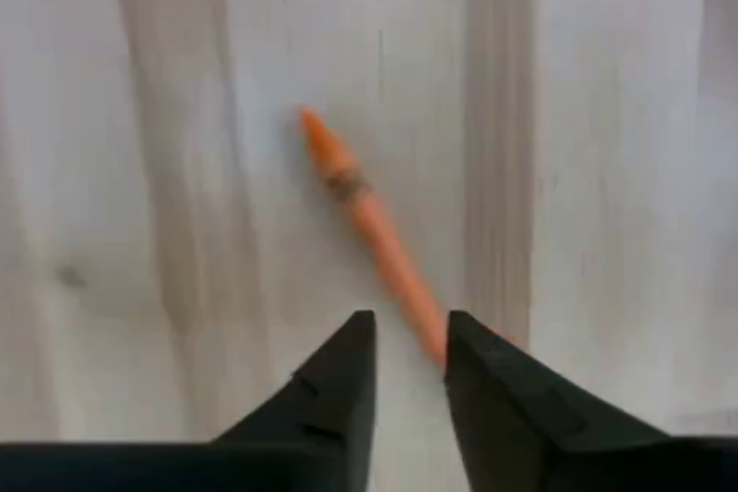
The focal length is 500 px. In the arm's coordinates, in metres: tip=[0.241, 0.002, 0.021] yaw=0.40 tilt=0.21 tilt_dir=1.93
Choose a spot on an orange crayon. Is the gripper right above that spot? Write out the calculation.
Orange crayon: pixel (375, 234)
Going straight down, the gripper lands at: (411, 309)
Gap right in the picture ≈ -0.009 m
Gap up in the picture ≈ 0.021 m
Picture right, in the arm's axes = (cos(yaw), sin(yaw)) = (cos(0.40), sin(0.40)) = (0.921, 0.389)
Picture up, in the arm's axes = (-sin(yaw), cos(yaw)) = (-0.389, 0.921)
Move = gap right · picture right + gap up · picture up = -0.009 · (0.921, 0.389) + 0.021 · (-0.389, 0.921) = (-0.016, 0.016) m
Target = tip + move = (0.241, 0.002) + (-0.016, 0.016) = (0.225, 0.018) m
Distance to move = √((-0.016)² + 0.016²) = 0.023 m
Lined up (within 0.02 m)? 0.023 ≥ 0.02, so no
